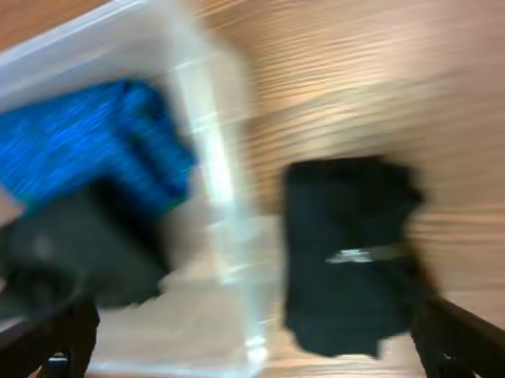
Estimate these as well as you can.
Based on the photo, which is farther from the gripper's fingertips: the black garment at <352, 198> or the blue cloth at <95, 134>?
the blue cloth

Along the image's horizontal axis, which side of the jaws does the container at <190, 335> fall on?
left

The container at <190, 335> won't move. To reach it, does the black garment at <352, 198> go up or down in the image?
down

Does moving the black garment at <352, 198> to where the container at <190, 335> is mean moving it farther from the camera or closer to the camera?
farther

